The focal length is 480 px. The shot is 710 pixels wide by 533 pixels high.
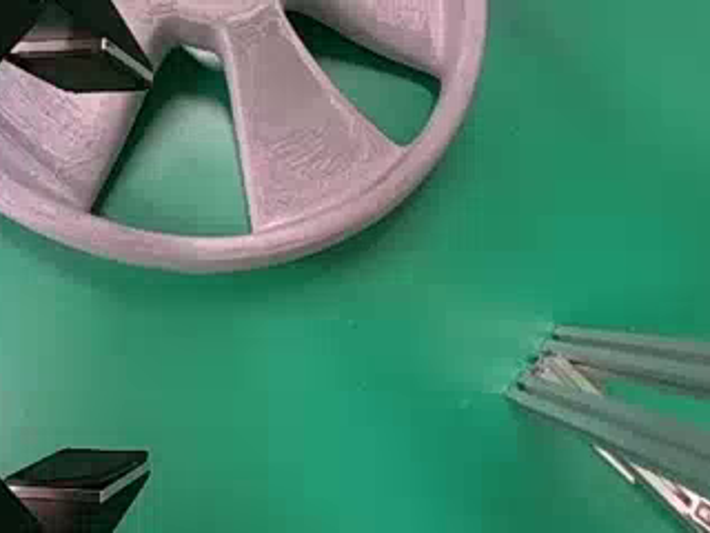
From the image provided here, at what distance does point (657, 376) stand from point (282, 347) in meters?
0.192

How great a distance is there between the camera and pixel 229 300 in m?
0.264

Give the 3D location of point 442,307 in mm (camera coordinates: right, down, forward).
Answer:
(55, 26, 295)

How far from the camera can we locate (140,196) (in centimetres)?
25.5

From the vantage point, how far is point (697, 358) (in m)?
0.203

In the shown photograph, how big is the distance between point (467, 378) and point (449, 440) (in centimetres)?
4.0

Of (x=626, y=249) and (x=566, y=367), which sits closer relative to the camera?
(x=566, y=367)

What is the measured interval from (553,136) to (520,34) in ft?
0.235

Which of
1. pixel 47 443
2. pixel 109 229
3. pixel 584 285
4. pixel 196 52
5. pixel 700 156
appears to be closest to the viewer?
pixel 109 229

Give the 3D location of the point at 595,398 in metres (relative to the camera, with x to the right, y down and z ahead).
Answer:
(0.123, 0.068, 0.236)

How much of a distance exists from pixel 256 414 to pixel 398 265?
0.383 feet

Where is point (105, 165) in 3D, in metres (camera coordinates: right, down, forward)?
(-0.121, -0.049, 0.241)

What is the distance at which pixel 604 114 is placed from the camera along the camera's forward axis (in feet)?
1.080

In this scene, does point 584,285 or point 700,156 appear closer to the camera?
point 584,285

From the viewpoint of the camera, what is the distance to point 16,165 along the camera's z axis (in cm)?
22.3

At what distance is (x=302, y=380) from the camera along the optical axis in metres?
0.273

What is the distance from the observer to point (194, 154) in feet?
0.858

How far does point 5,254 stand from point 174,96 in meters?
0.113

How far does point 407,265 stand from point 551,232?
0.106 meters

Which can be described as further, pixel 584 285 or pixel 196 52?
pixel 584 285

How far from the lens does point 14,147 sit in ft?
0.739

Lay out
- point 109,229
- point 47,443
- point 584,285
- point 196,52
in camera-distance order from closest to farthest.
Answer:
point 109,229, point 47,443, point 196,52, point 584,285

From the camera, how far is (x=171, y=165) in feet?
0.850
